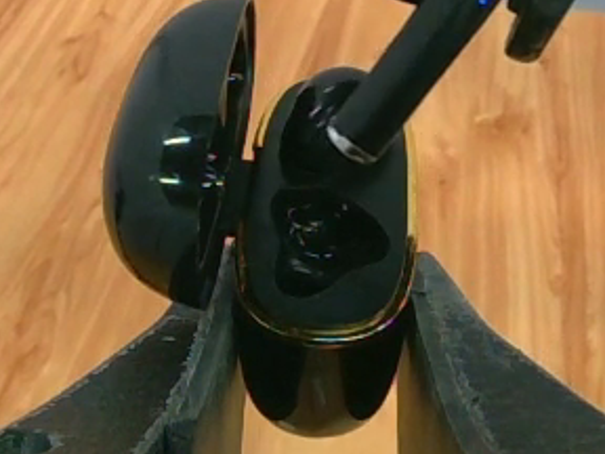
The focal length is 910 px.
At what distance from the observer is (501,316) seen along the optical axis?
20.99 inches

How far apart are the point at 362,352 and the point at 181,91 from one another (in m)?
0.039

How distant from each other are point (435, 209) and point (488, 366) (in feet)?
1.619

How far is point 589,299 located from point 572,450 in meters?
0.493

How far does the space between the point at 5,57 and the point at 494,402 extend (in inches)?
25.34

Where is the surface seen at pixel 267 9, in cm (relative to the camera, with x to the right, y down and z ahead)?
(-2.7, -17.6, 72.1)

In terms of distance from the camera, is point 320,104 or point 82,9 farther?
point 82,9

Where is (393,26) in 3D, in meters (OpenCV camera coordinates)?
(0.074, -0.161, 0.713)

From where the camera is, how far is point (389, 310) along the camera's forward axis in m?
0.110

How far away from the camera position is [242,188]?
0.380 ft

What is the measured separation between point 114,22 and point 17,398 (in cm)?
33.0

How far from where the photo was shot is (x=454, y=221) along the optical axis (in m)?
0.581

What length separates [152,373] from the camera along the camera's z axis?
0.095 m

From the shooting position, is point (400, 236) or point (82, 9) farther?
point (82, 9)

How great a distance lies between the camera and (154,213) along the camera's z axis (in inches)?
4.11

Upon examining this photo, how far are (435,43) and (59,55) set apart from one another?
62.2 centimetres

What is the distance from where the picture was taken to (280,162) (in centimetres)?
11.6

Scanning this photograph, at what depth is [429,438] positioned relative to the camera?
0.097 meters

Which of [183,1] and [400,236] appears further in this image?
[183,1]

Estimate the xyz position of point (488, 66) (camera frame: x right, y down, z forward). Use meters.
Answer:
(0.143, -0.124, 0.685)

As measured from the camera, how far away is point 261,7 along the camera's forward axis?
724 mm
